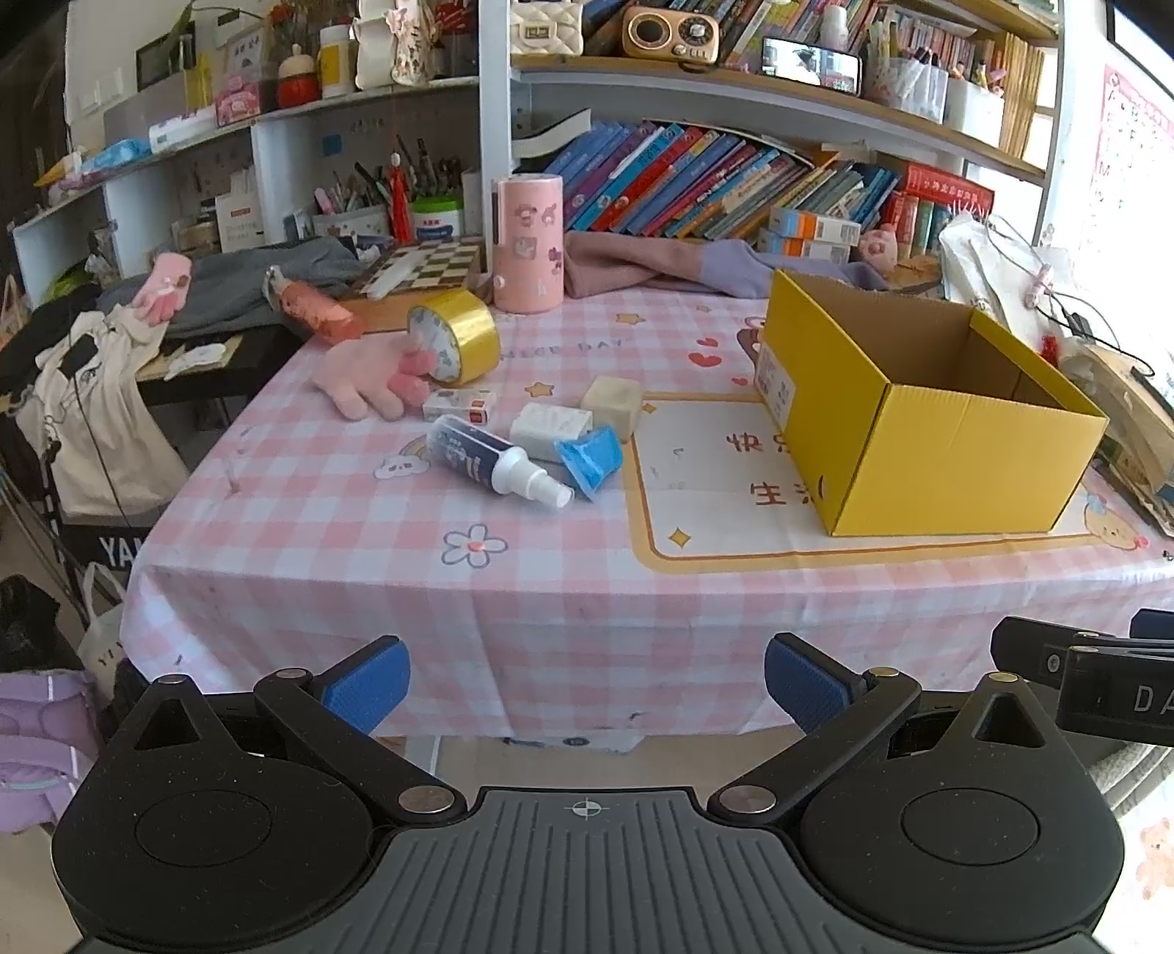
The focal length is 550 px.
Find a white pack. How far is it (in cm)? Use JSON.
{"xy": [550, 425], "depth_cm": 38.3}
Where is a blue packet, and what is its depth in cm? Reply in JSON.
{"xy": [591, 457], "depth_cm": 35.9}
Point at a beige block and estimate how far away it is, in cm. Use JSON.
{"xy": [613, 403], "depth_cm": 40.7}
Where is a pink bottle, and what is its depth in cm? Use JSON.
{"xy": [315, 307], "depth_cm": 52.2}
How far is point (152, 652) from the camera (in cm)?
33.5
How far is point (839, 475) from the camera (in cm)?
32.6
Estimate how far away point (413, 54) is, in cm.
53.2
